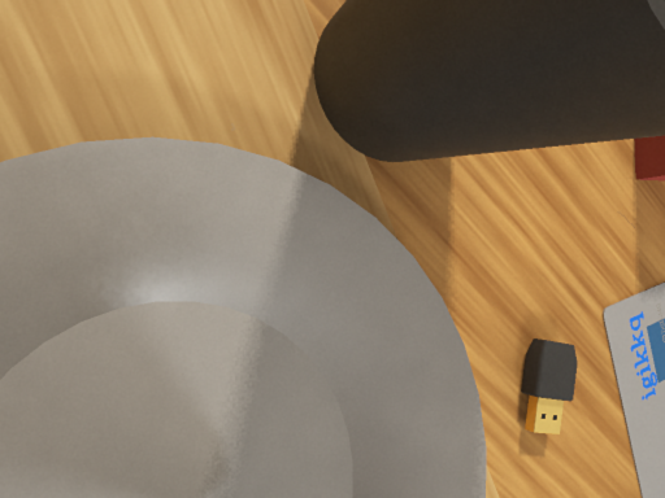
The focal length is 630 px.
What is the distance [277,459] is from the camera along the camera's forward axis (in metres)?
0.173

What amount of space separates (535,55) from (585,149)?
14.4 cm

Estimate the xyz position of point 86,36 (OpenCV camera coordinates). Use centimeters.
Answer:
(-6.2, -5.4, 15.9)

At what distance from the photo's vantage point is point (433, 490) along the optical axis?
0.609 ft

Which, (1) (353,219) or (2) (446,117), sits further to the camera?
(1) (353,219)

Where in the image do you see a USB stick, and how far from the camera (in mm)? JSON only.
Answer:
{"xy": [548, 383], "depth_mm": 212}

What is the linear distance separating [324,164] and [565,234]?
10.0cm

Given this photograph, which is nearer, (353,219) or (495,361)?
(353,219)

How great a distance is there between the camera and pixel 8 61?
15.1 cm

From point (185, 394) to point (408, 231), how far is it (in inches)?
3.34

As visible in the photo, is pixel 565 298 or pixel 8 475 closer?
pixel 8 475

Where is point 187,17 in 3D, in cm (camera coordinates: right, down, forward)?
(-3.9, -6.3, 17.0)

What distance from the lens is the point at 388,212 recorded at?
0.197 m

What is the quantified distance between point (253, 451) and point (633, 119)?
0.405 feet

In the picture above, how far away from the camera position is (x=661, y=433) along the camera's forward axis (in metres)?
0.247

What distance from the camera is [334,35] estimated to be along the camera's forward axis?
0.170 metres

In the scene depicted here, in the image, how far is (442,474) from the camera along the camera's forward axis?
0.186 metres

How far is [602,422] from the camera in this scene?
0.770 feet

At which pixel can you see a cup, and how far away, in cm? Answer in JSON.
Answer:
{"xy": [491, 74], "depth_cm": 11.6}
